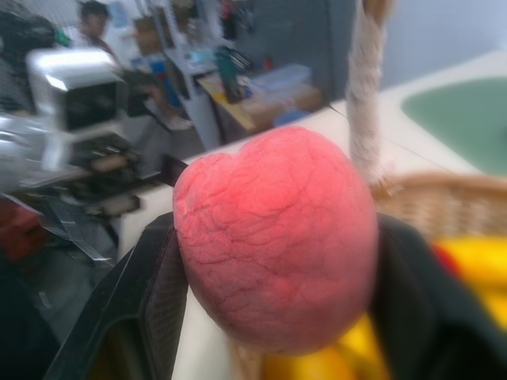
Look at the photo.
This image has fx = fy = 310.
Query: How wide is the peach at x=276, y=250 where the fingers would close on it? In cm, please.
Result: roughly 4.9 cm
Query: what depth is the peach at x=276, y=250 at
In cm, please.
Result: roughly 6.5 cm
